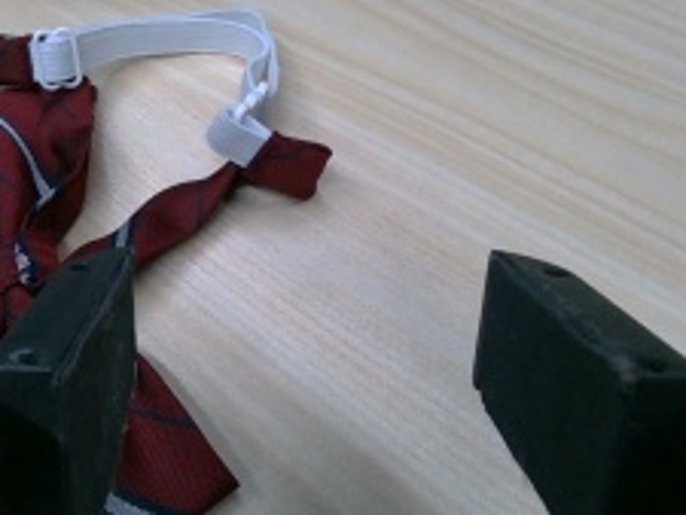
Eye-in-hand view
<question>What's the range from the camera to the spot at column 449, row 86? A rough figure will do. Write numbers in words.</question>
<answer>One hundred ninety-five millimetres</answer>
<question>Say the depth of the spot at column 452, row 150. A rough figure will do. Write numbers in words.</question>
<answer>One hundred eighty-three millimetres</answer>
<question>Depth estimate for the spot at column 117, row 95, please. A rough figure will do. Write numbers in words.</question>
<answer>One hundred eighty-four millimetres</answer>
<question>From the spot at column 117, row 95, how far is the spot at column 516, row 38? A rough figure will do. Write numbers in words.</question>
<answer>One hundred twenty-one millimetres</answer>
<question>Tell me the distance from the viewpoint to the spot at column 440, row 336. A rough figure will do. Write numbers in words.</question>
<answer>One hundred fifty-four millimetres</answer>
